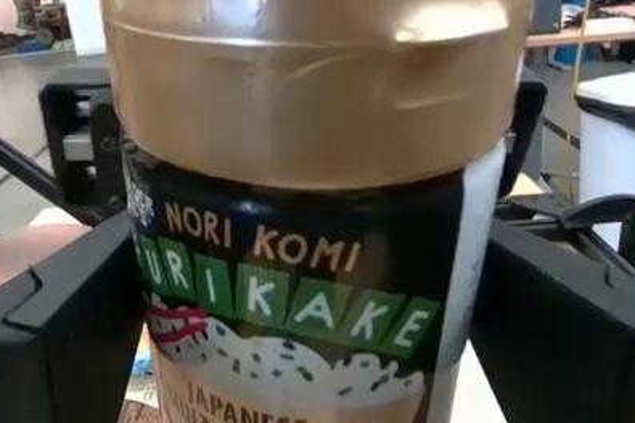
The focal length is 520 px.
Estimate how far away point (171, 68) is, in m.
0.061
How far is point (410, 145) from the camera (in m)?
0.061
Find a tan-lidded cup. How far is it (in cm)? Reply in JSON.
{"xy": [315, 45], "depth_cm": 5.5}
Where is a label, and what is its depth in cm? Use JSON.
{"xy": [312, 293], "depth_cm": 6.6}
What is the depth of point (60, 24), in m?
5.498
